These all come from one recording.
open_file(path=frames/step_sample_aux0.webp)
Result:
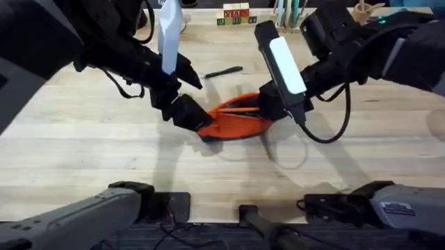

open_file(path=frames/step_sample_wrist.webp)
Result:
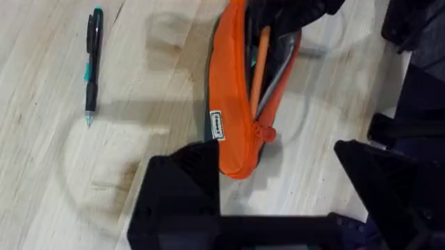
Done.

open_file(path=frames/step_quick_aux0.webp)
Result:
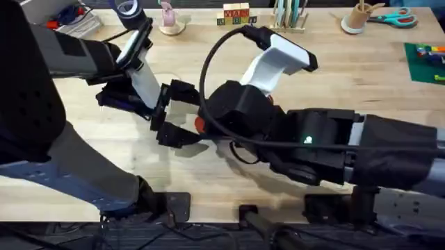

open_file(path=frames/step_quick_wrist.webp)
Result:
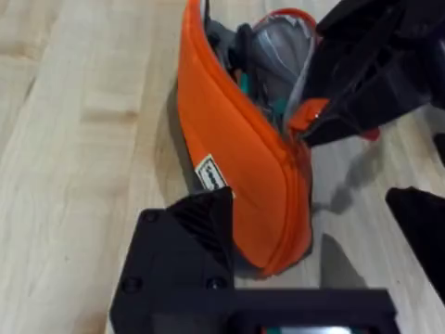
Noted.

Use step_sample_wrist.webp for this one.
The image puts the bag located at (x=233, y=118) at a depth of 28 cm.
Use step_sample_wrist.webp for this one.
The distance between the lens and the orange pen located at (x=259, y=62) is 27 cm.
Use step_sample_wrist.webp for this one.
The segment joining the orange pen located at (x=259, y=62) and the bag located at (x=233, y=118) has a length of 7 cm.
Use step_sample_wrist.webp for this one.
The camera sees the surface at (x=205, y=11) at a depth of 35 cm.
